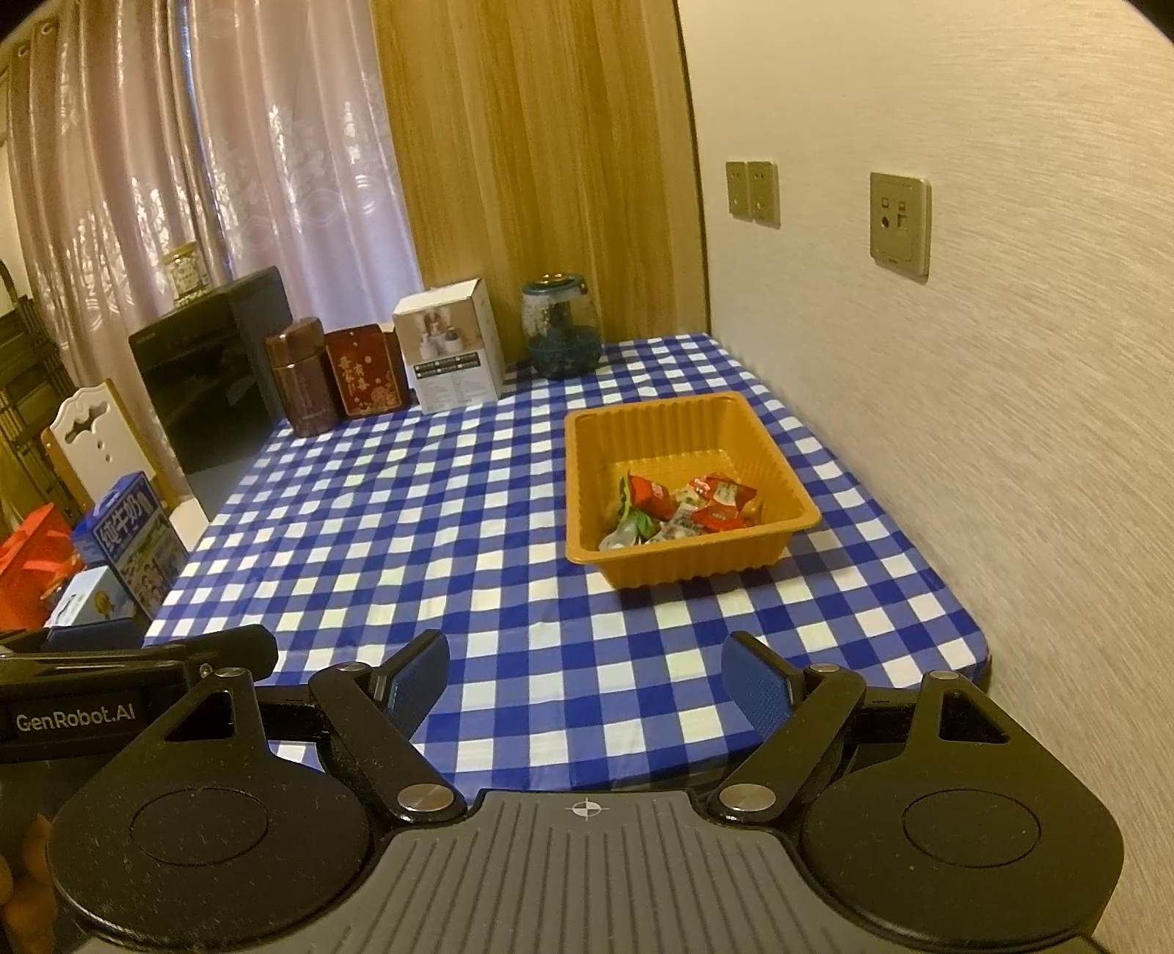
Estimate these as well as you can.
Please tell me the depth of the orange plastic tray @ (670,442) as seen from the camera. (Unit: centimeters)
65.4 centimeters

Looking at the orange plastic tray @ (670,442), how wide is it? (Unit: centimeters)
21.4 centimeters

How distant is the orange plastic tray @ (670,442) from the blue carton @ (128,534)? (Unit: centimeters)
108.3 centimeters

